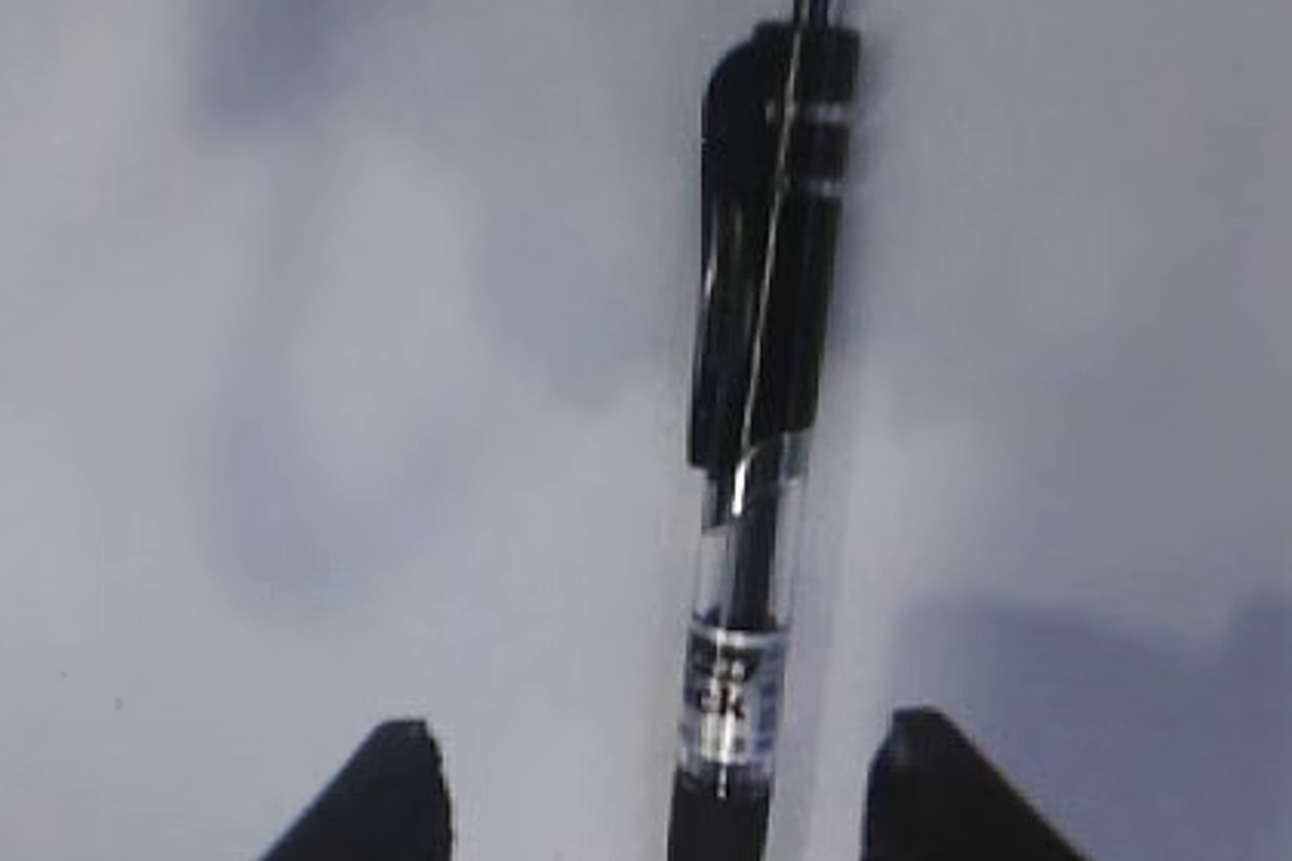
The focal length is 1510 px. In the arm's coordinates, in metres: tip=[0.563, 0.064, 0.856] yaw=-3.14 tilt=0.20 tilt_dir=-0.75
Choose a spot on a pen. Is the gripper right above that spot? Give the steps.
Pen: pixel (779, 93)
Spot straight below the gripper: (702, 533)
Gap right in the picture ≈ 0.007 m
Gap up in the picture ≈ 0.048 m
Picture right, in the arm's axes = (cos(yaw), sin(yaw)) = (cos(-3.14), sin(-3.14)) = (-1.000, -0.002)
Picture up, in the arm's axes = (-sin(yaw), cos(yaw)) = (0.002, -1.000)
Move = gap right × picture right + gap up × picture up = 0.007 × (-1.000, -0.002) + 0.048 × (0.002, -1.000) = (-0.007, -0.048) m
Target = tip + move = (0.563, 0.064) + (-0.007, -0.048) = (0.556, 0.016) m
Distance to move = √((-0.007)² + (-0.048)²) = 0.049 m
Lined up (within 0.02 m)? 0.049 ≥ 0.02, so no
